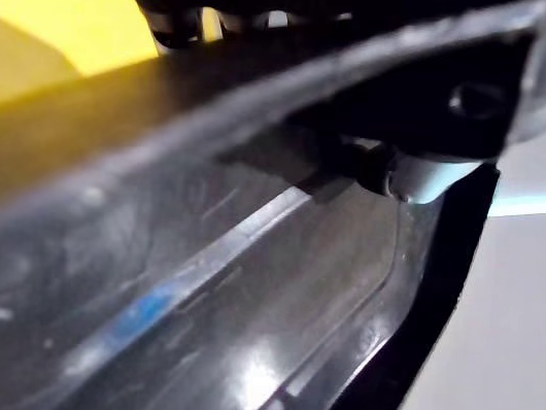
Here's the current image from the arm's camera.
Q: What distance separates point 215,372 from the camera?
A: Looks like 0.091 meters.
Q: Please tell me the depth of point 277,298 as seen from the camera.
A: Around 0.099 meters.
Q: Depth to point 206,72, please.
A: 0.066 meters, roughly.
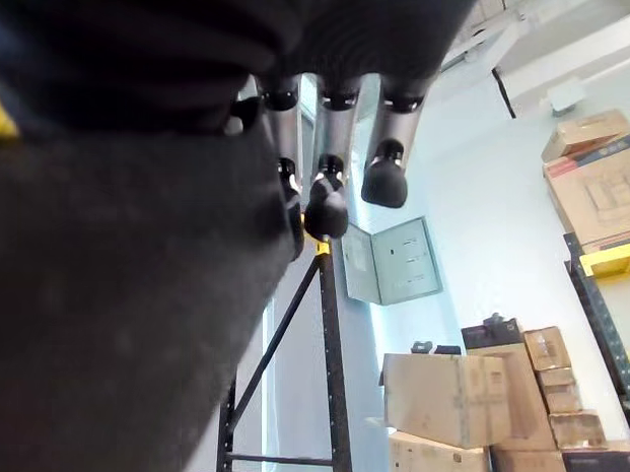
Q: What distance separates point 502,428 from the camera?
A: Looks like 1.139 meters.
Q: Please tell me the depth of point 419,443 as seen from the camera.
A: Around 1.098 meters.
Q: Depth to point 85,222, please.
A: 0.064 meters, roughly.
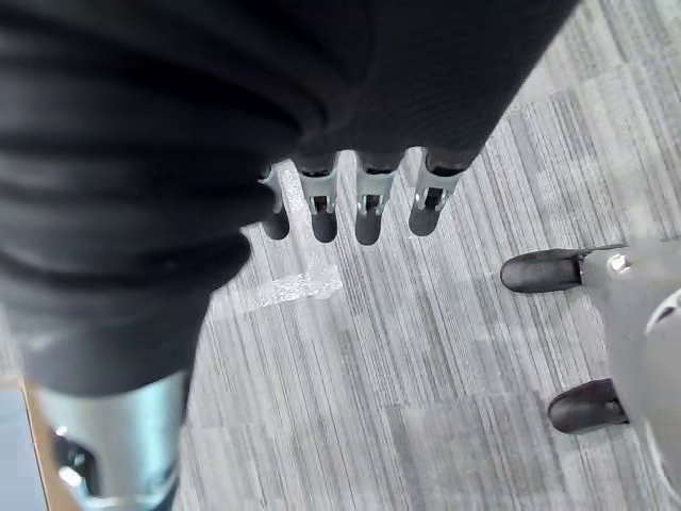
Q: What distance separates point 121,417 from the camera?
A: Looks like 0.076 meters.
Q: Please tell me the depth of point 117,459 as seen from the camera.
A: Around 0.080 meters.
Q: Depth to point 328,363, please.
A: 0.747 meters, roughly.
